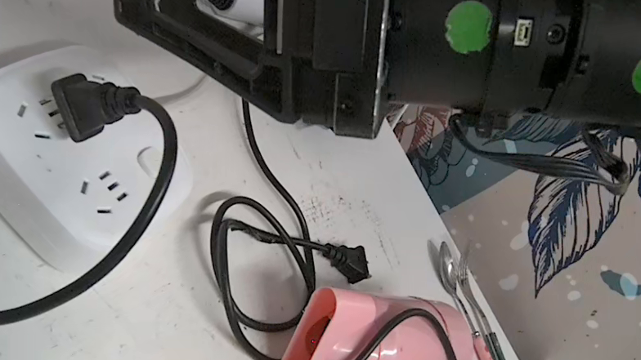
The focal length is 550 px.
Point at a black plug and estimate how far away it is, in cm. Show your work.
Location: (90, 106)
Endpoints: (58, 117), (116, 85)
Apparent span = √((116 − 58)² + (117 − 85)²) = 66 px
Real span ≈ 3.0 cm
Distance = focal length × real span / apparent span = 550 × 3.0 / 66 = 25.0 cm
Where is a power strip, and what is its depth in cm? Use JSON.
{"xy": [69, 191], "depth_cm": 25.2}
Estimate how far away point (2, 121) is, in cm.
24.1
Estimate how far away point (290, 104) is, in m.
0.179
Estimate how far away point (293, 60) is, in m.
0.174
